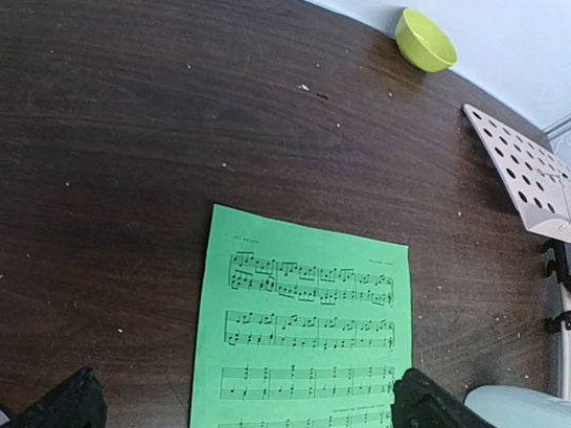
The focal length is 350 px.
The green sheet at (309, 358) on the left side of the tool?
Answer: No.
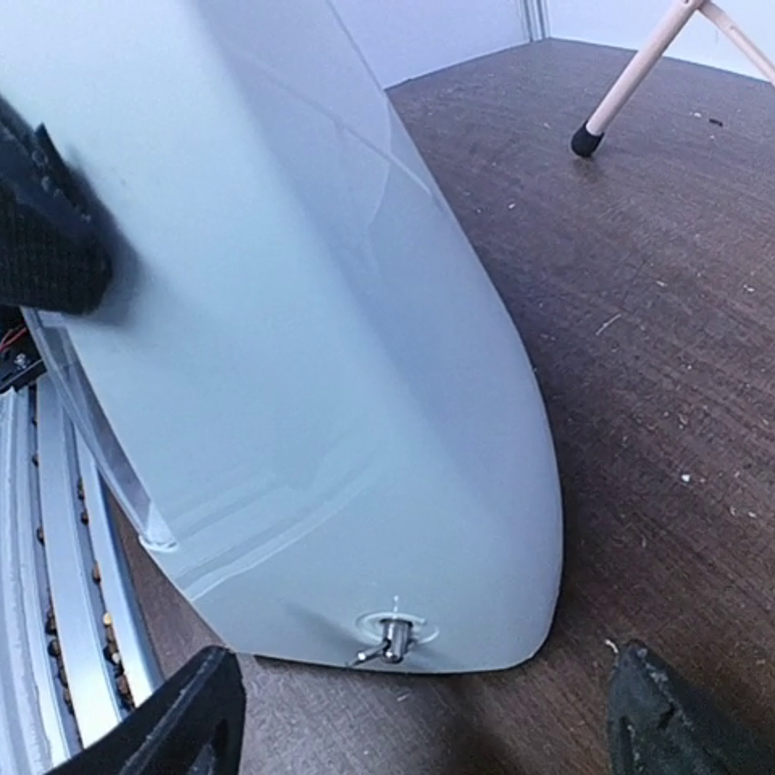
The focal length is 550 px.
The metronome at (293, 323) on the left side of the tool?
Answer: Yes.
